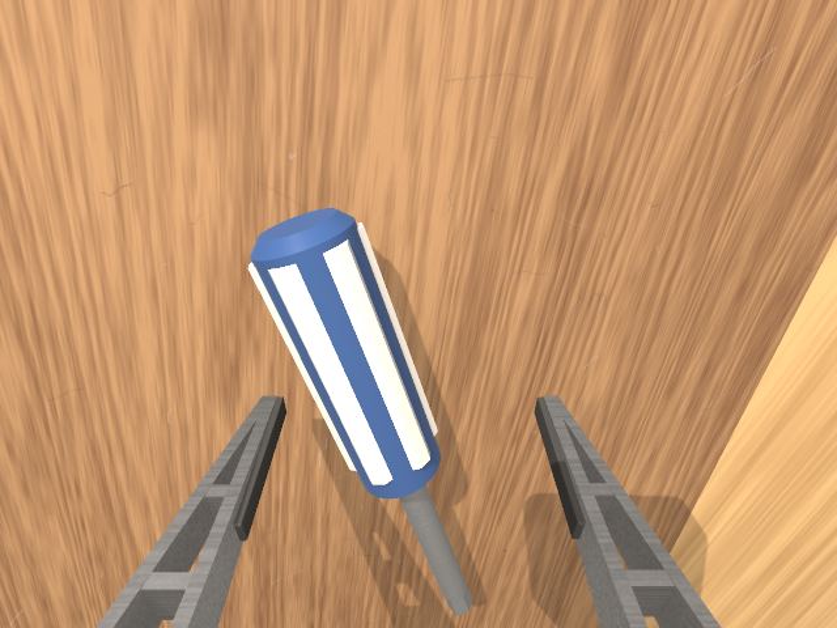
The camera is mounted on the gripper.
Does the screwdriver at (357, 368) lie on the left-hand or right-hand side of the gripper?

Compared with the jaws, the screwdriver at (357, 368) is off to the left.

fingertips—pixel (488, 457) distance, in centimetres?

Measured at the fingertips, my distance to pixel (488, 457) is 5.1 cm.

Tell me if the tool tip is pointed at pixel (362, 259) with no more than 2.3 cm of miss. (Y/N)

N.

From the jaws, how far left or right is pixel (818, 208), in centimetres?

Relative to the jaws, the side-to-side position of pixel (818, 208) is 11.8 cm right.

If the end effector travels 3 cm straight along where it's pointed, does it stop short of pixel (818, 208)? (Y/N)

Y.

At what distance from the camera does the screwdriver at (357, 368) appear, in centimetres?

The screwdriver at (357, 368) has a depth from the camera of 10.2 cm.

